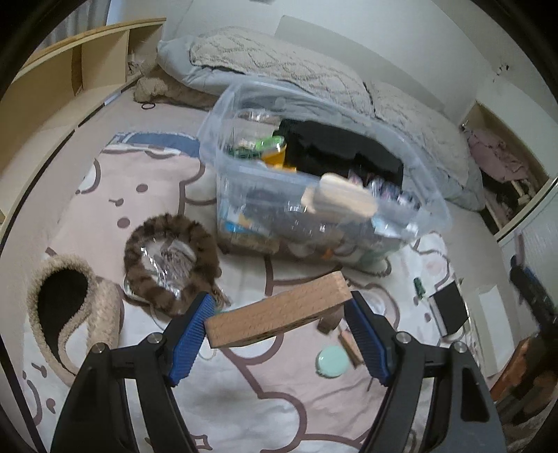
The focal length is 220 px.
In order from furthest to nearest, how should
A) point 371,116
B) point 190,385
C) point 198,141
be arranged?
point 371,116
point 198,141
point 190,385

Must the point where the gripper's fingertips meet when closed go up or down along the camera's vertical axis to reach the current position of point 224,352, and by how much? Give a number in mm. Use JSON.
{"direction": "down", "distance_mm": 118}

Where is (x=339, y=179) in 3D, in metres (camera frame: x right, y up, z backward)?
(0.084, 0.080, -0.273)

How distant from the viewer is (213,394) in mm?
213

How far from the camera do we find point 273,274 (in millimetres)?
349

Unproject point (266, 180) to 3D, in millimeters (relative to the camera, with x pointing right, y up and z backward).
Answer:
(-9, 51, -182)

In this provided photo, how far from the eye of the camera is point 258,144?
0.307 m

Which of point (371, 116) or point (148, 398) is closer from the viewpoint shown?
point (148, 398)

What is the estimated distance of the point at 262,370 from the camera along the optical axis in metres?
0.253

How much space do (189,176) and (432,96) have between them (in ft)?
4.859

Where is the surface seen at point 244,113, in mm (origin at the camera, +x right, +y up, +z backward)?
(-57, 226, -337)

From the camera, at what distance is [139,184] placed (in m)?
0.348

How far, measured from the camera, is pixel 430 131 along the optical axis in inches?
28.41

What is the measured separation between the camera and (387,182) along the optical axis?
0.346 meters

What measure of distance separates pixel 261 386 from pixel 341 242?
9.59 inches

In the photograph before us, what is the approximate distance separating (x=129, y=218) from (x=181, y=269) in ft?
0.467

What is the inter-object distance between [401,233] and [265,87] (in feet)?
1.116

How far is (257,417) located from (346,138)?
457 millimetres

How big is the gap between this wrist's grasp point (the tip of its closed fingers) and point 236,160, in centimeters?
11.9

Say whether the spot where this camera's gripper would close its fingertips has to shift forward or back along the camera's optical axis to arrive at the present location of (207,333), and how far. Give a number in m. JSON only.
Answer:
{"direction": "back", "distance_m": 0.034}

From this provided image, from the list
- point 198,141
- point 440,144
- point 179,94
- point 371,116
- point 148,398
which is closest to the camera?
point 148,398

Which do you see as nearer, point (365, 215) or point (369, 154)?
point (365, 215)

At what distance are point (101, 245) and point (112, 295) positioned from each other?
14.6 centimetres

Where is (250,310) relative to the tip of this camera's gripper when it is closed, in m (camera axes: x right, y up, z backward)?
(-0.012, 0.000, 0.031)

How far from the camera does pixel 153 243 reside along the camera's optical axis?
0.923ft

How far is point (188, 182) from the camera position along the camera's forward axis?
15.27 inches
